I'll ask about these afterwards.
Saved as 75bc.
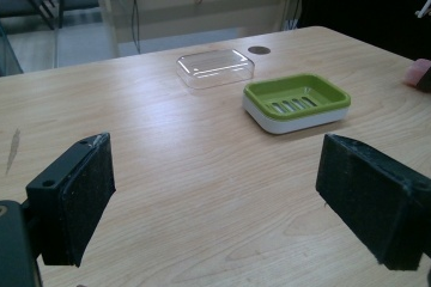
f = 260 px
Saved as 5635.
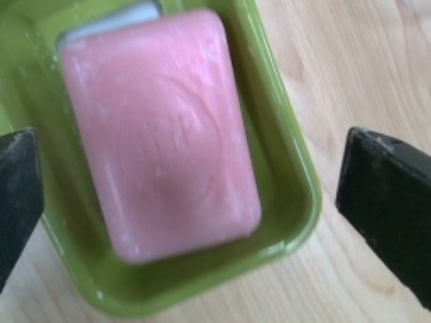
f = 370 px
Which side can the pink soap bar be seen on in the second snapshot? Left
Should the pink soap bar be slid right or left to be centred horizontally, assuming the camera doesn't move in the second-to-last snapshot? Left
